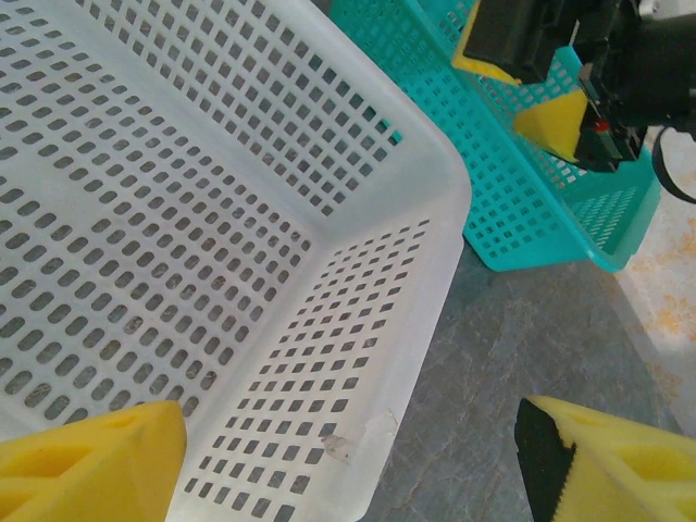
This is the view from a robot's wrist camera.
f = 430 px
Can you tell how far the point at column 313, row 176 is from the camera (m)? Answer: 0.286
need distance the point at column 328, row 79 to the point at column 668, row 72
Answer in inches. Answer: 7.0
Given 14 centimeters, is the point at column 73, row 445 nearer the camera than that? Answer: yes
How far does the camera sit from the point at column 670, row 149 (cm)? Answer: 48.1
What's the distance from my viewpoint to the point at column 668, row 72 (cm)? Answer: 21.9
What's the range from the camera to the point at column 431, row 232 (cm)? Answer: 22.1
